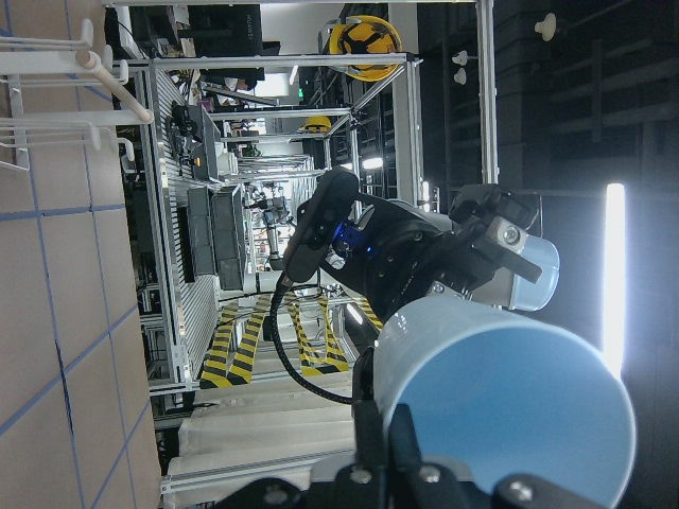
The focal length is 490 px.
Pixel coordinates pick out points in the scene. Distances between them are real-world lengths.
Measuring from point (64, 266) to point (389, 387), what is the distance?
787 mm

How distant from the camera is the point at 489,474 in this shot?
0.188 metres

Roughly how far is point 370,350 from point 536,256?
258 mm

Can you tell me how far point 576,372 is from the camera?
16.9 centimetres

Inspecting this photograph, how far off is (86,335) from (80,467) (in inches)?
8.43

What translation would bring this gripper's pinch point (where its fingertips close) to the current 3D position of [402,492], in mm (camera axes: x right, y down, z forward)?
(1, -4, -49)

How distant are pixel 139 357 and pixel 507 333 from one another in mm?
1166

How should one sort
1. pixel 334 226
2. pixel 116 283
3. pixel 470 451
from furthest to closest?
pixel 116 283, pixel 334 226, pixel 470 451

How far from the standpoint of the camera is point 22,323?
637 millimetres

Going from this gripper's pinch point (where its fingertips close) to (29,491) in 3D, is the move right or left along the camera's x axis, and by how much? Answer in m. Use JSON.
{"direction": "left", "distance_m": 0.409}

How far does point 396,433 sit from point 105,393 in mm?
948

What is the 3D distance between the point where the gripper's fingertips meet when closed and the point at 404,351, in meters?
0.027

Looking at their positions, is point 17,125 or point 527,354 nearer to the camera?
point 527,354

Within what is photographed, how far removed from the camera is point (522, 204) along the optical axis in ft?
0.813

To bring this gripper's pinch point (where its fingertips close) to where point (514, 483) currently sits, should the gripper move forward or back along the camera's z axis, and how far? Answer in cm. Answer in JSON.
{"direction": "back", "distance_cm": 5.4}

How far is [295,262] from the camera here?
13.60 inches

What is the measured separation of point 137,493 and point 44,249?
63.7 centimetres

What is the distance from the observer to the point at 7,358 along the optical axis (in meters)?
0.592

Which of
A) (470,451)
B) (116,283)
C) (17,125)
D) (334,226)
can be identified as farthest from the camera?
(116,283)

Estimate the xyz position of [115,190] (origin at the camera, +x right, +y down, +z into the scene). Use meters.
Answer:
(-0.517, -0.143, 1.107)

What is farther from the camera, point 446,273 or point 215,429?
point 215,429

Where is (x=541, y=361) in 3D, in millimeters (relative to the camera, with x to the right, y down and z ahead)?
(72, 39, 180)

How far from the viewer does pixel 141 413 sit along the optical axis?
1.168 meters

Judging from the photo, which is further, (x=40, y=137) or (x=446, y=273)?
(x=40, y=137)

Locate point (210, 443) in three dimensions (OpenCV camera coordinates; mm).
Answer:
(-544, 776, 1999)

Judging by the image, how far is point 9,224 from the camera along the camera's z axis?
0.626m

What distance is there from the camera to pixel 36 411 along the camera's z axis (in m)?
0.653
